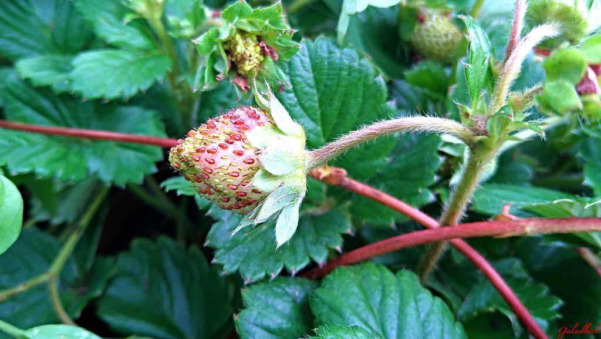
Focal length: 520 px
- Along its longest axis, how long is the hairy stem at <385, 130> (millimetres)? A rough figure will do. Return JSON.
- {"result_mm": 27}
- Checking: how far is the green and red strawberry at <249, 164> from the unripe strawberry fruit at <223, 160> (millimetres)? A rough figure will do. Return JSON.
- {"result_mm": 4}
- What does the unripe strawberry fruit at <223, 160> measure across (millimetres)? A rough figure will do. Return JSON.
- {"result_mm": 16}
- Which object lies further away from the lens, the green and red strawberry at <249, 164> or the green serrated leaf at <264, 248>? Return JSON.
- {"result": "green serrated leaf"}
